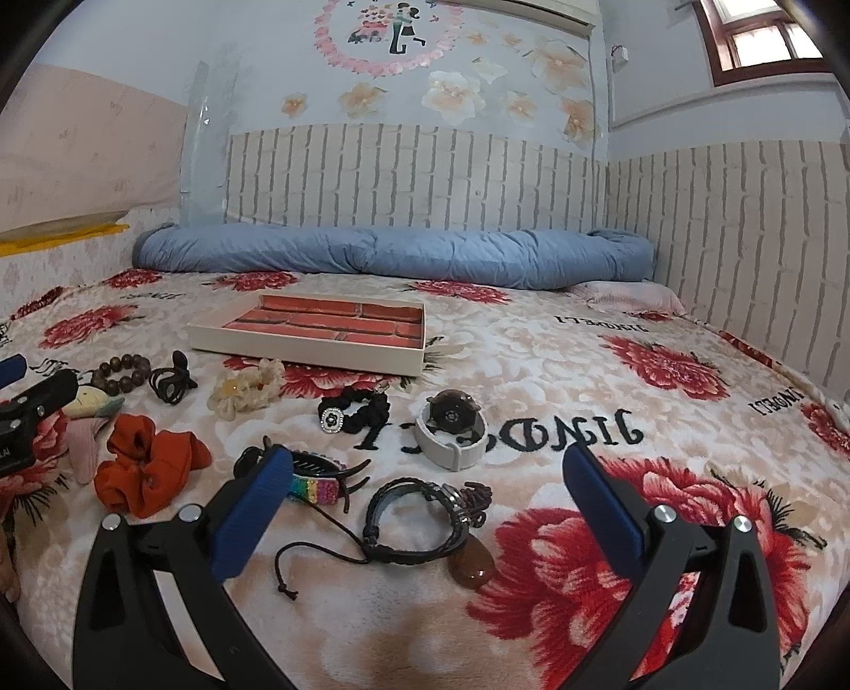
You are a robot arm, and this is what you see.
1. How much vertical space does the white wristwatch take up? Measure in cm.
2.1
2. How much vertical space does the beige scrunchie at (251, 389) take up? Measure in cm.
2.7
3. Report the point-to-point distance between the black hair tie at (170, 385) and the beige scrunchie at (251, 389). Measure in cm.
10.2
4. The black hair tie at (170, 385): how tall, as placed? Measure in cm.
3.0
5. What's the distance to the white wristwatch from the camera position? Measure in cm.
28.7
